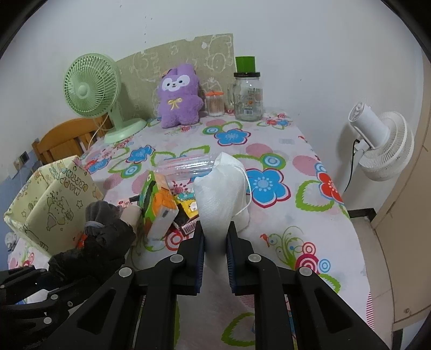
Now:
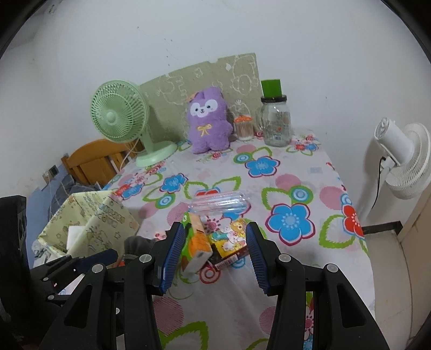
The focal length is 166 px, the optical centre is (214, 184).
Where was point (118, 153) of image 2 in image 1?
[88, 133]
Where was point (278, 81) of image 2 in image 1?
[252, 58]
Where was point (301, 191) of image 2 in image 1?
[273, 158]
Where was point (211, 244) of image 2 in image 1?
[177, 203]
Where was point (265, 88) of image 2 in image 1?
[239, 64]
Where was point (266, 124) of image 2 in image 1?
[238, 99]
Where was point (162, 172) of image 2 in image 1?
[130, 145]
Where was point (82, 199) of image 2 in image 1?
[47, 172]
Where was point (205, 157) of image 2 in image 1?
[174, 130]
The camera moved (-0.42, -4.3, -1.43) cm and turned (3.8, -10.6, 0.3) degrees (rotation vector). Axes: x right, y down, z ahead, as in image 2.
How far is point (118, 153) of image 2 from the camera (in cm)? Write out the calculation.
In image 1: (88, 133)
Lens distortion: too large to triangulate
Depth: about 75.2 cm
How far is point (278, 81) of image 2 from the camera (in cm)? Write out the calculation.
In image 1: (252, 58)
Lens distortion: too large to triangulate
Depth: about 33.3 cm
